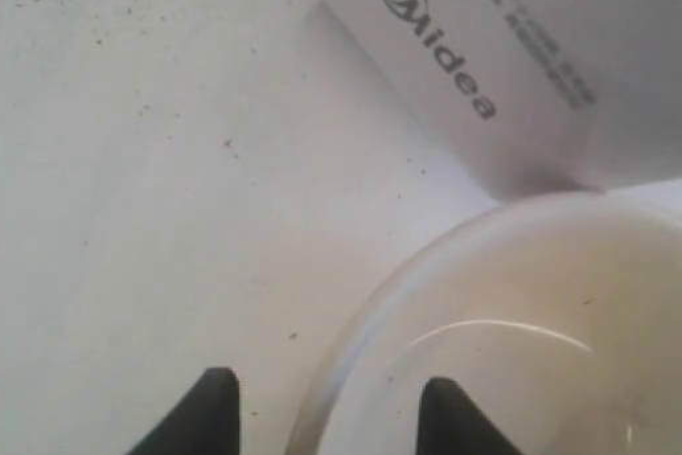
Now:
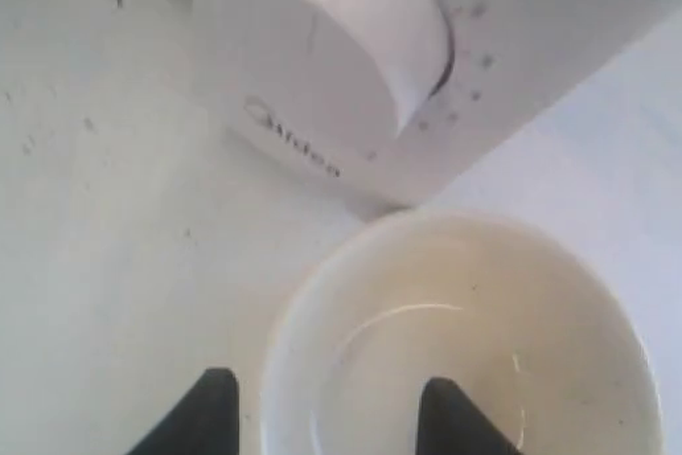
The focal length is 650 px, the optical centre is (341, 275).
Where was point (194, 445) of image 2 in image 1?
on the gripper
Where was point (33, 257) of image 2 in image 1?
out of view
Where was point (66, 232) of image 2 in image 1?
[43, 57]
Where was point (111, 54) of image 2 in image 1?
out of view
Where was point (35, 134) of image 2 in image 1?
out of view
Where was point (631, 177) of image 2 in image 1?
out of view
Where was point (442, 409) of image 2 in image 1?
on the gripper
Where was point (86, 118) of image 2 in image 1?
out of view
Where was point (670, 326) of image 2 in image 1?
out of view
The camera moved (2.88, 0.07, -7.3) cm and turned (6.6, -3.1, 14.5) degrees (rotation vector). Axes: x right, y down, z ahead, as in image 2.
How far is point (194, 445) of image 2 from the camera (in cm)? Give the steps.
In image 1: it moves with the camera, so can't triangulate
Estimated depth ≈ 9.1 cm
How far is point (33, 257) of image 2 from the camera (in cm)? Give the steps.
In image 1: out of view, so can't triangulate
Estimated depth ≈ 22.9 cm
